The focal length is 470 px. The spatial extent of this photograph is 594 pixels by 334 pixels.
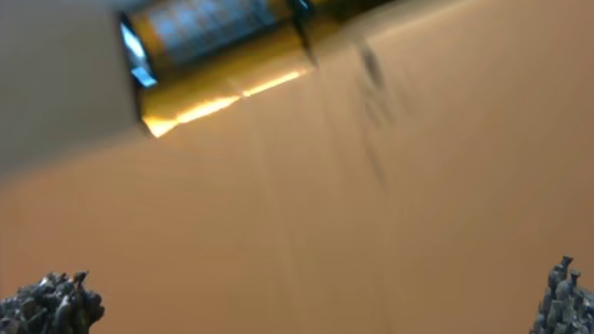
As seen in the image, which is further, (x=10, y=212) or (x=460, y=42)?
(x=10, y=212)

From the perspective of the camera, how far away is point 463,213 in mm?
703

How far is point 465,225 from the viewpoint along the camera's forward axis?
0.70m

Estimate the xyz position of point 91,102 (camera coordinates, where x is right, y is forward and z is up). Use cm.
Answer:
(-133.4, 305.3, 41.9)

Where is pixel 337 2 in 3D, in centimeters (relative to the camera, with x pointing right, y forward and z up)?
(23.3, 262.3, 95.1)

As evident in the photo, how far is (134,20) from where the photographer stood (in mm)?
3069

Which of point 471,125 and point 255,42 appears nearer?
point 471,125

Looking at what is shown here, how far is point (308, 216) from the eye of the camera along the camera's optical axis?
79.5 cm

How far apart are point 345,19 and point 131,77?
1.41 metres

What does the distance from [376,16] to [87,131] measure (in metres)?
1.97

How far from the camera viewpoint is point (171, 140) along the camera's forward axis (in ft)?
2.96

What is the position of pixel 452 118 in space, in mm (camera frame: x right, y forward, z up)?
(242, 714, 75)

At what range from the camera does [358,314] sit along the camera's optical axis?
75.7 centimetres

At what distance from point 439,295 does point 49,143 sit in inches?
121.06

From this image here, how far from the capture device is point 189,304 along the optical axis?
874 millimetres

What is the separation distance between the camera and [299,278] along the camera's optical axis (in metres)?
0.80

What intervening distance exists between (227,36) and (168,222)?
2.16 m

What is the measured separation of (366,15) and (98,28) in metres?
1.75

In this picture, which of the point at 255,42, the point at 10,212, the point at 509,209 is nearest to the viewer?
the point at 509,209

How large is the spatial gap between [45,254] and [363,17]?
2.08m

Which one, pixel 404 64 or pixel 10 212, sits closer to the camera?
pixel 404 64

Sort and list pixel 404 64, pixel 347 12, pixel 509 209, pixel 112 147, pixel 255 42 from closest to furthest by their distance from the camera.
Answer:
pixel 509 209 < pixel 404 64 < pixel 112 147 < pixel 347 12 < pixel 255 42

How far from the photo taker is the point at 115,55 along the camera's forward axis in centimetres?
300.2
